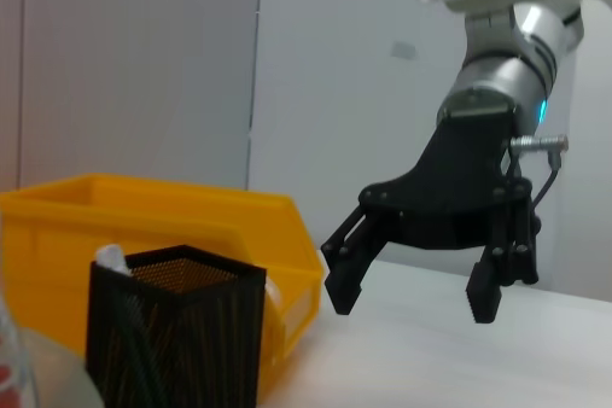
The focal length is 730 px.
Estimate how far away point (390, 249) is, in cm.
94.0
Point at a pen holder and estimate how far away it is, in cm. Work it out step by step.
Pixel: (175, 327)
Edge pixels: (87, 343), (260, 348)
Size in pixels = sqrt((260 - 87)^2 + (348 - 343)^2) = 173 px
Physical size: about 9.5 cm
Depth = focal length * physical size / size in pixels = 730 * 9.5 / 173 = 40.1 cm
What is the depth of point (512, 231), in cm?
38.5
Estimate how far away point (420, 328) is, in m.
0.674
